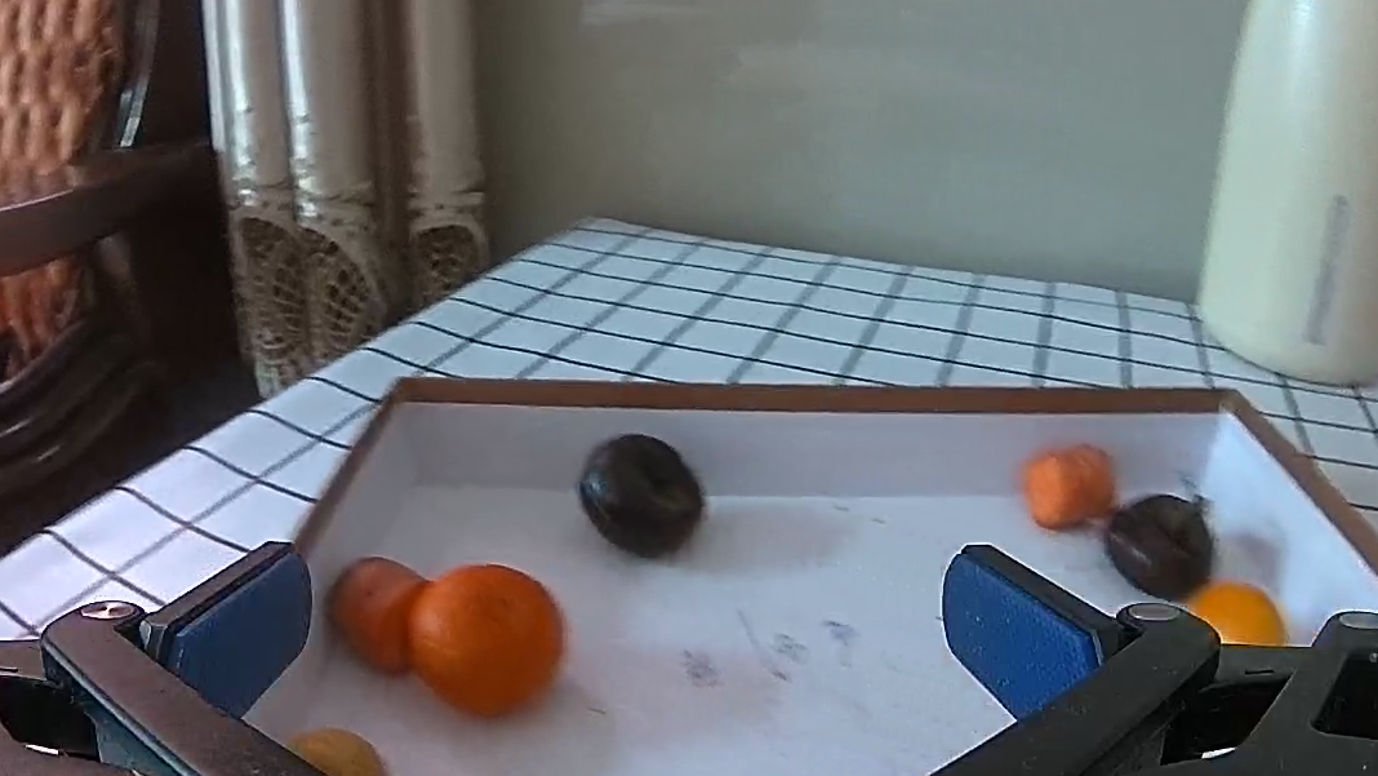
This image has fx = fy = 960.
Operator: If the dark round fruit at <641, 497> were exchanged with the cream thermos jug, would the dark round fruit at <641, 497> have to travel rightward in the camera's view?
Robot: yes
Operator: If y coordinates were measured upward from the bottom edge of the photo, which of the dark round fruit at <641, 497> or the cream thermos jug would have the larger y?
Robot: the cream thermos jug
Operator: Tap the cream thermos jug on its left side, camera view. Does the cream thermos jug end up closer or farther, relative to the dark round fruit at <641, 497>?
Robot: farther
